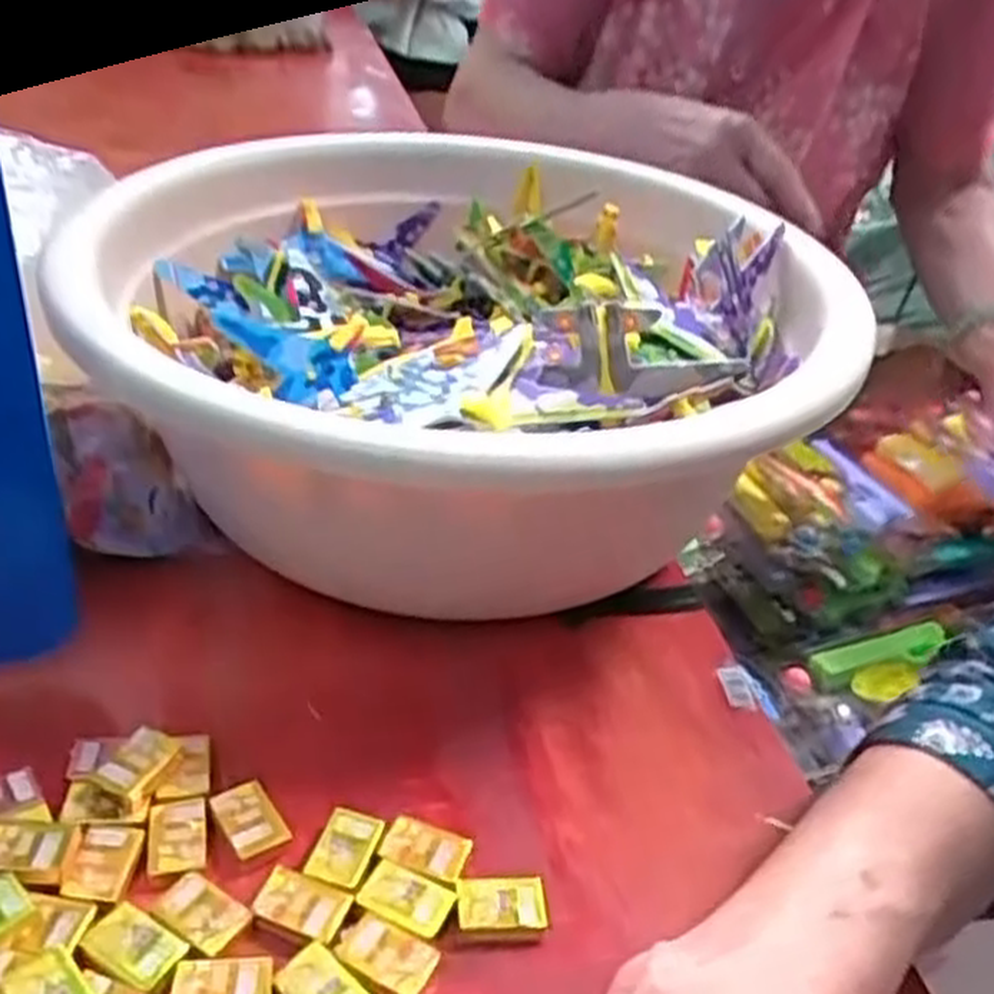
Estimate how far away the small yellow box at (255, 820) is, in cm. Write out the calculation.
Edge pixels: (230, 788), (268, 852)
Actual span ~ 2.3 cm
Span in the image = sqrt((268 - 230)**2 + (852 - 788)**2) = 74 px
Focal length ~ 1000 px
Depth = focal length * actual span / span in the image = 1000 * 2.3 / 74 = 31.1 cm
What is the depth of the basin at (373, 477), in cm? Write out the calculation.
Edge pixels: (47, 325), (873, 325)
Actual span ~ 35.9 cm
Span in the image = 873 - 47 = 826 px
Depth = focal length * actual span / span in the image = 1000 * 35.9 / 826 = 43.5 cm
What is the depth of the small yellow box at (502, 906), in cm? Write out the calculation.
Edge pixels: (456, 903), (546, 903)
Actual span ~ 2.6 cm
Span in the image = 546 - 456 = 90 px
Depth = focal length * actual span / span in the image = 1000 * 2.6 / 90 = 28.9 cm
